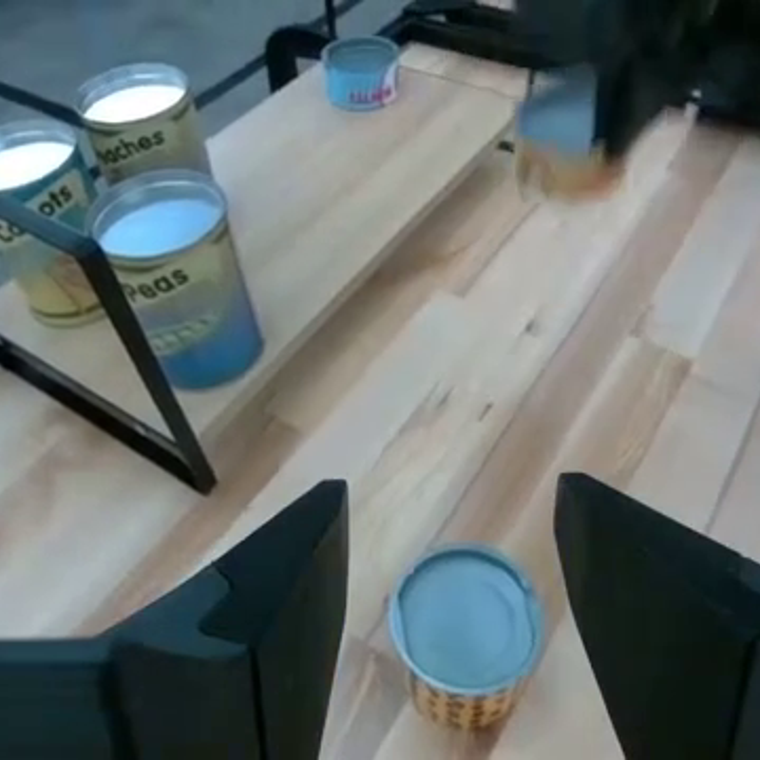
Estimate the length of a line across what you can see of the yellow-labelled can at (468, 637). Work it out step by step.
True size ≈ 6.3 cm
Edge pixels: (391, 637), (543, 637)
Size in the image = 543 - 391 = 152 px
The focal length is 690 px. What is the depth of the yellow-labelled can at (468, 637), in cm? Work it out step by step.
Distance from the camera = focal length × true size / size in the image = 690 × 6.3 / 152 = 28.6 cm
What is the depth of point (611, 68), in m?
0.23
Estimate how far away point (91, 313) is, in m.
0.42
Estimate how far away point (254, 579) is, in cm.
7.0
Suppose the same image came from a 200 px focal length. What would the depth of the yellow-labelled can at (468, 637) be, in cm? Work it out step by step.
Distance from the camera = focal length × true size / size in the image = 200 × 6.3 / 152 = 8.3 cm
